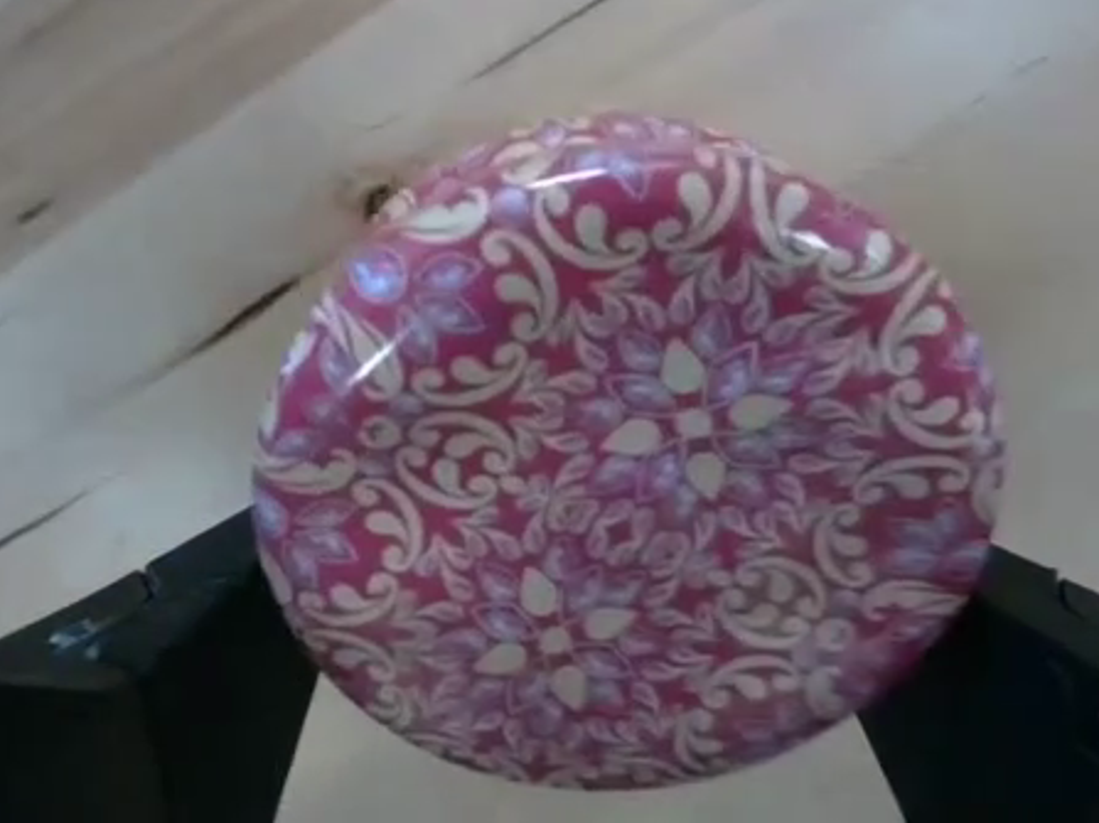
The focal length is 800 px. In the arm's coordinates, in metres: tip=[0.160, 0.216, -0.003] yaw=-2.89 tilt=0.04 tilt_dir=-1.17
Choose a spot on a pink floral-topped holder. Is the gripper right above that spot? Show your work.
Pink floral-topped holder: pixel (633, 443)
Going straight down, the gripper lands at: (576, 527)
Error right in the picture ≈ 0.001 m
Error up in the picture ≈ 0.028 m
Picture right, in the arm's axes = (cos(yaw), sin(yaw)) = (cos(-2.89), sin(-2.89)) = (-0.969, -0.249)
Picture up, in the arm's axes = (-sin(yaw), cos(yaw)) = (0.249, -0.969)
Move = error right × picture right + error up × picture up = 0.001 × (-0.969, -0.249) + 0.028 × (0.249, -0.969) = (0.006, -0.027) m
Goal = tip + move = (0.160, 0.216) + (0.006, -0.027) = (0.166, 0.189) m
Distance to move = √(0.006² + (-0.027)²) = 0.028 m
Lined up (within 0.02 m)? 0.028 ≥ 0.02, so no
